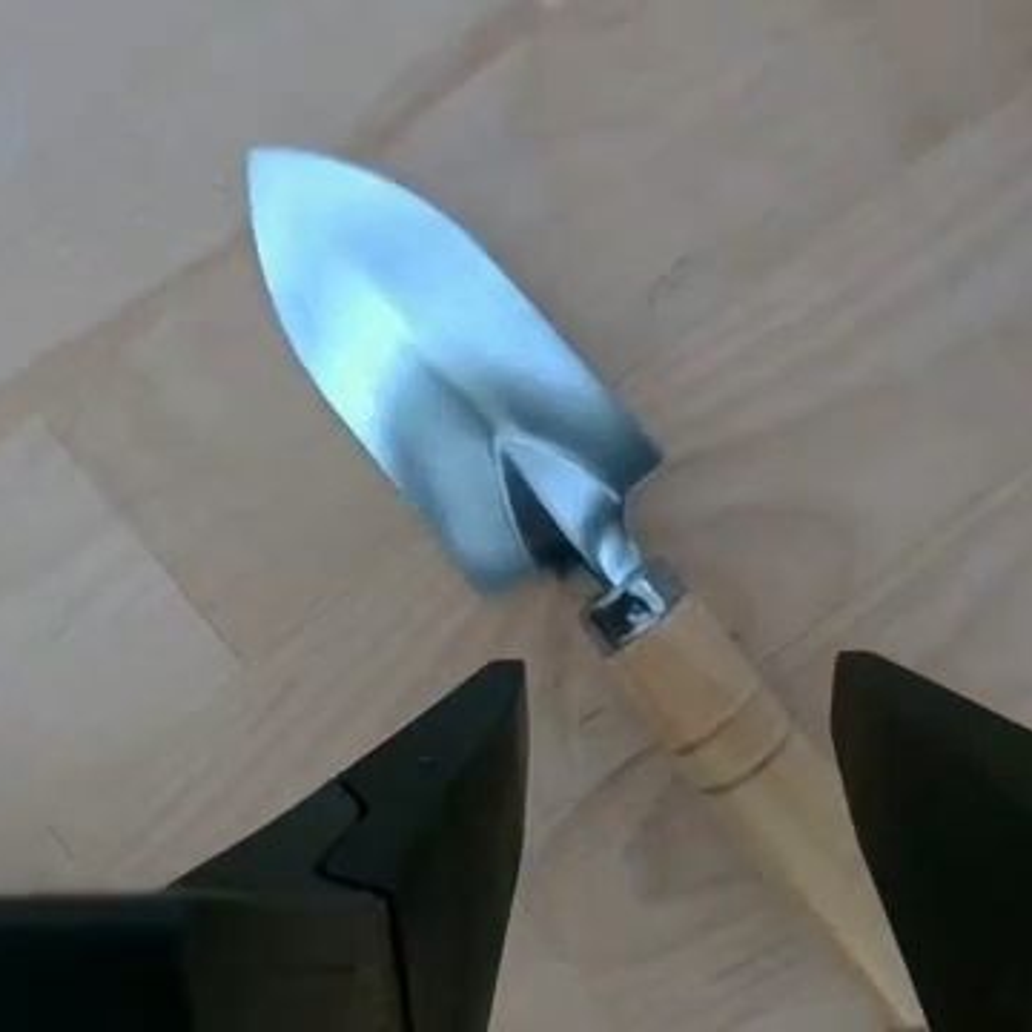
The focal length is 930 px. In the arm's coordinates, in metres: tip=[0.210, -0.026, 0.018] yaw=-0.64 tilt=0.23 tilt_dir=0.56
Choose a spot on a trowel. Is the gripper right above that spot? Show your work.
Trowel: at (520, 531)
Going straight down, the gripper lands at: (657, 662)
Offset right in the image ≈ -0.018 m
Offset up in the image ≈ 0.017 m
Image right, in the arm's axes = (cos(yaw), sin(yaw)) = (cos(-0.64), sin(-0.64)) = (0.802, -0.597)
Image up, in the arm's axes = (-sin(yaw), cos(yaw)) = (0.597, 0.802)
Move = offset right * image right + offset up * image up = -0.018 * (0.802, -0.597) + 0.017 * (0.597, 0.802) = (-0.004, 0.024) m
Goal = tip + move = (0.210, -0.026) + (-0.004, 0.024) = (0.206, -0.002) m
Distance to move = sqrt((-0.004)^2 + 0.024^2) = 0.024 m
Lined up (within 0.02 m)? 0.024 >= 0.02, so no
